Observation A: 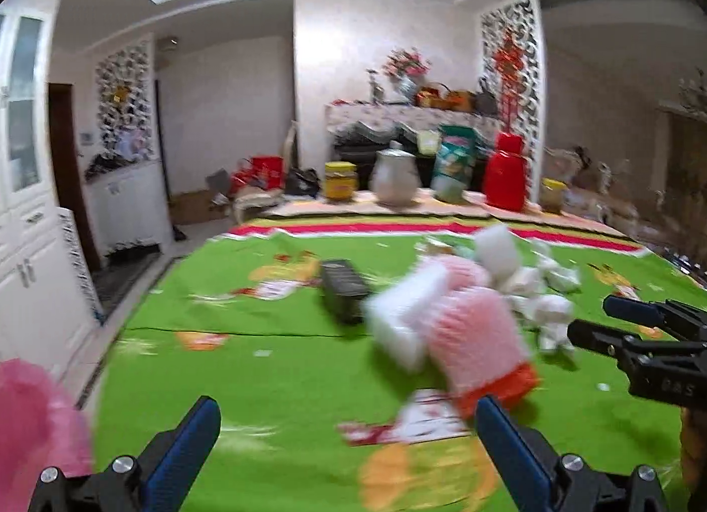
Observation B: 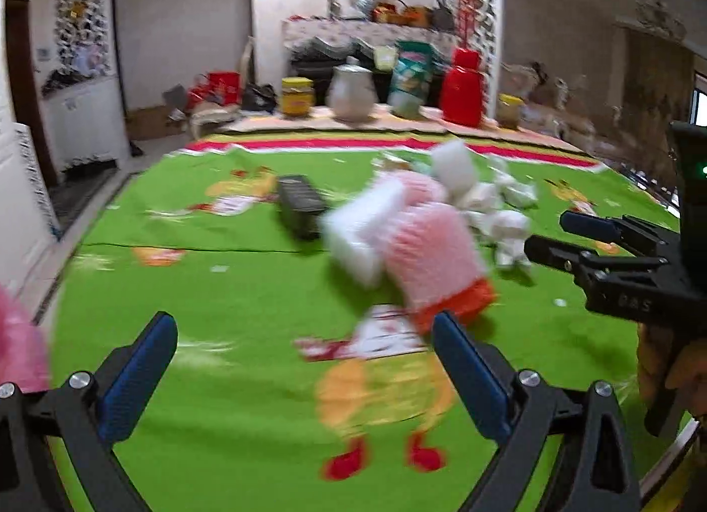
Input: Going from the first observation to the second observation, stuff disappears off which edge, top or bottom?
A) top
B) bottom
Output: A) top
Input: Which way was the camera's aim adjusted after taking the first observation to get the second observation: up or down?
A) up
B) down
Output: B) down
